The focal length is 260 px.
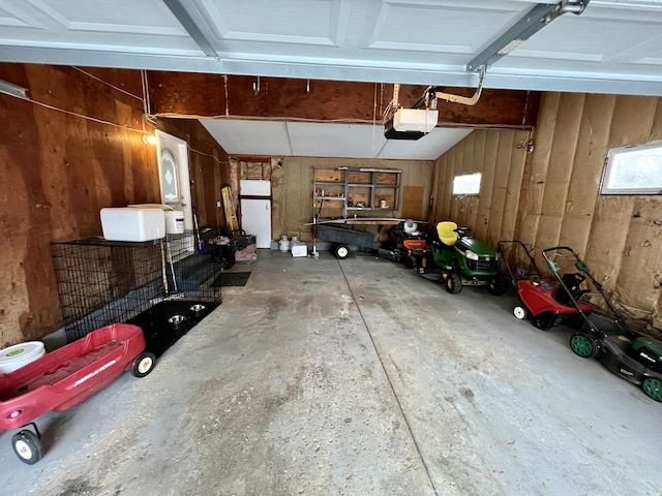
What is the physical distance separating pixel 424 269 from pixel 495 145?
7.63ft

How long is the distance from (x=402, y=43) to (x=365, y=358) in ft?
6.73

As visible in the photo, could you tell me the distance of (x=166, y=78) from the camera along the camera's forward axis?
3172 millimetres

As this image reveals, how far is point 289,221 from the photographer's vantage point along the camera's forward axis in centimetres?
654

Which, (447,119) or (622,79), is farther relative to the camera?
(447,119)

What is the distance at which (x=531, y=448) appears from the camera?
4.58ft

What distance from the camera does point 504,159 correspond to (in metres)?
4.11

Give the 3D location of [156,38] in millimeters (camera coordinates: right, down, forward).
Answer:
(-725, -871, 1091)

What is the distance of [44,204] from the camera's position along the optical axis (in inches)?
77.9

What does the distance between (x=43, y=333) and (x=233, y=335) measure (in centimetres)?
136

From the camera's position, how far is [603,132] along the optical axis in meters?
2.73

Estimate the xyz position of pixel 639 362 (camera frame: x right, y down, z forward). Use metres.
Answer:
(2.25, 0.83, 1.91)

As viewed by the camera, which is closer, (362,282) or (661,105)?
(661,105)

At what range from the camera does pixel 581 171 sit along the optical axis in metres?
2.95

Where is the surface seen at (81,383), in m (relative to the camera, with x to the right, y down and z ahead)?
(-1.39, 0.76, 1.46)

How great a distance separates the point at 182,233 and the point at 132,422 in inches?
76.0

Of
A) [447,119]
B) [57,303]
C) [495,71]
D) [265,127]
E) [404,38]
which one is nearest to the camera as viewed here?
[404,38]

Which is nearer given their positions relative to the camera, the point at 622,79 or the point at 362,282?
the point at 622,79

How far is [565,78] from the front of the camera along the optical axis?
1.35 metres

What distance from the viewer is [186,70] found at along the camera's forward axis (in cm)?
127

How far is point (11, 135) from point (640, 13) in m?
3.30

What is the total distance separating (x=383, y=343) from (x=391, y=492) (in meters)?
1.24

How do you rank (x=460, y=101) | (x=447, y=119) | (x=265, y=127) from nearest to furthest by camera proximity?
(x=460, y=101), (x=447, y=119), (x=265, y=127)
